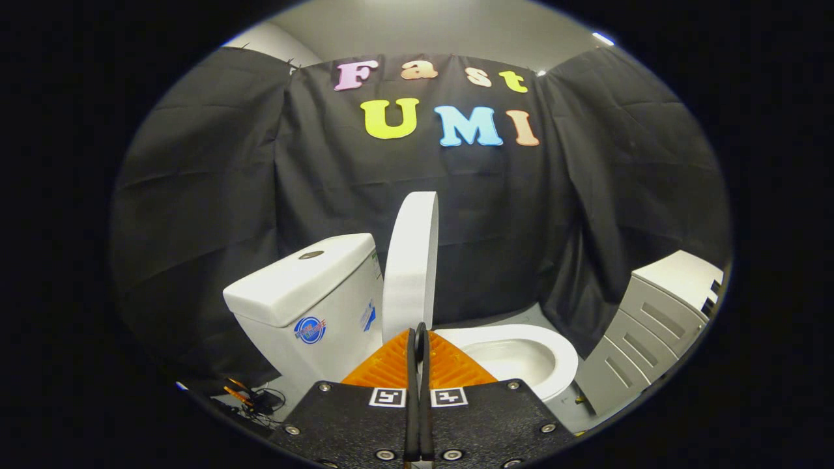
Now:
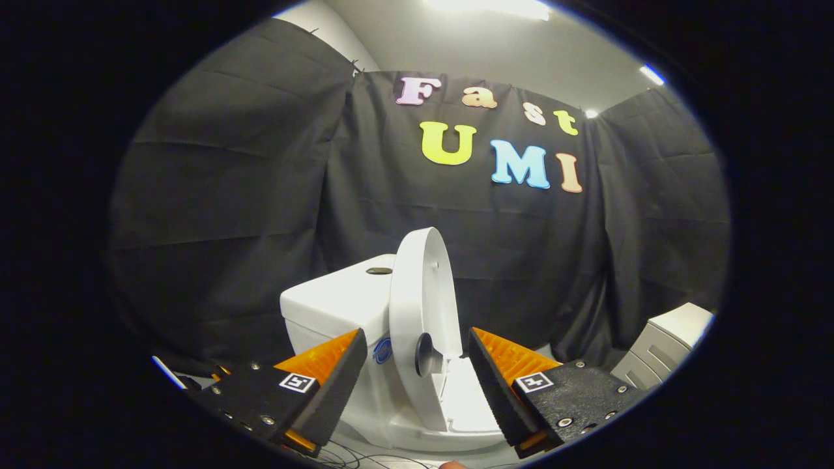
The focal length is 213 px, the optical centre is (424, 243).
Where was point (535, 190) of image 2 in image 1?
[488, 148]
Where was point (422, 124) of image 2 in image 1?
[363, 104]
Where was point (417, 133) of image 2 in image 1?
[359, 114]
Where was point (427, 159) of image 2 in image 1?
[373, 137]
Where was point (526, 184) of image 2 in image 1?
[477, 143]
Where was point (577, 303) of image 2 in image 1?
[556, 256]
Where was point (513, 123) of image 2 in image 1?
[457, 88]
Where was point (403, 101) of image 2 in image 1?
[341, 87]
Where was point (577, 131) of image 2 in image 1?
[526, 89]
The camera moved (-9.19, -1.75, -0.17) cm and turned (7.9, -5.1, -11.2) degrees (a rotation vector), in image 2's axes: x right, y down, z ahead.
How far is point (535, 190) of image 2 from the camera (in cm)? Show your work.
In image 1: (488, 148)
Lens distortion: too large to triangulate
Depth ≈ 109.3 cm
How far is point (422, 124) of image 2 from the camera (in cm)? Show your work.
In image 1: (363, 104)
Lens distortion: too large to triangulate
Depth ≈ 109.5 cm
